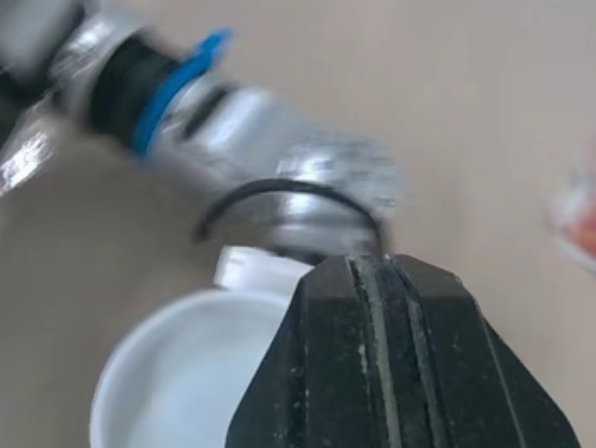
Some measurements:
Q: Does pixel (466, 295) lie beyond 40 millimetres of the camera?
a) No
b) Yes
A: b
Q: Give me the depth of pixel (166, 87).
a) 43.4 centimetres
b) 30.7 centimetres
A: b
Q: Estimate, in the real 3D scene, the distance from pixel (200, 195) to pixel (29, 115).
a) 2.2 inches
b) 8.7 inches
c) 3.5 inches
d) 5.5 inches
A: d
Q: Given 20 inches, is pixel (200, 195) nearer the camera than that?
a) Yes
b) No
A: a
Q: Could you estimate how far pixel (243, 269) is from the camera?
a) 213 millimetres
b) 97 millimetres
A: a
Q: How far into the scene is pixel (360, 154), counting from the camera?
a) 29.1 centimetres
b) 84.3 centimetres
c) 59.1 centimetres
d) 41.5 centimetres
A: a
